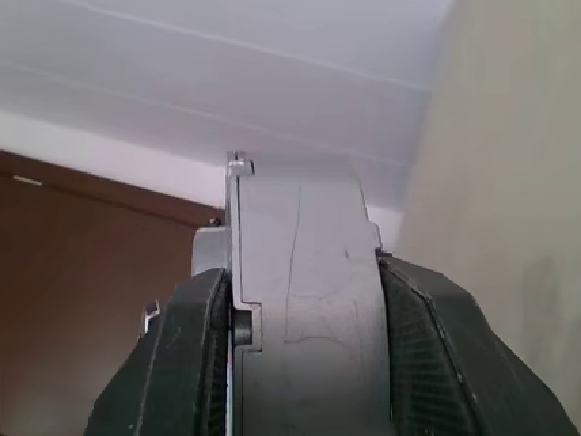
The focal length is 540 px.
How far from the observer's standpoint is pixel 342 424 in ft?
0.28

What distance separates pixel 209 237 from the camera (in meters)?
0.12

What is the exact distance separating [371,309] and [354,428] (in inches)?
0.77

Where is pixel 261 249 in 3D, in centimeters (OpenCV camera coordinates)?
(-0.5, 0.6, 9.5)

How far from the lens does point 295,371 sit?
0.09 m

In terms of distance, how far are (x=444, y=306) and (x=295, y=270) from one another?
0.03 meters

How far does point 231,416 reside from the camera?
0.08m

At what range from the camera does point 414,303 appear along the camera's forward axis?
80 millimetres

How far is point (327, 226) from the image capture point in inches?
3.95

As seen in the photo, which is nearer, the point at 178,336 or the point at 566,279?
the point at 178,336

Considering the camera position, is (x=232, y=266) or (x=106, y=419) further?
(x=232, y=266)

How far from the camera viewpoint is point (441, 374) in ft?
0.23

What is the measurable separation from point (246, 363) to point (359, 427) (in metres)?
0.02

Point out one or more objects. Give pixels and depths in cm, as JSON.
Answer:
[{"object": "motor housing", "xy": [303, 351], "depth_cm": 8.7}]

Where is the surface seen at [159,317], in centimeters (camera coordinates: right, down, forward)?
(-1.9, 1.4, 7.5)

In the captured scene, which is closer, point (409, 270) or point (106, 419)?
point (106, 419)

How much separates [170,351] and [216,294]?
0.050ft

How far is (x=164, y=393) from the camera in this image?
0.06m
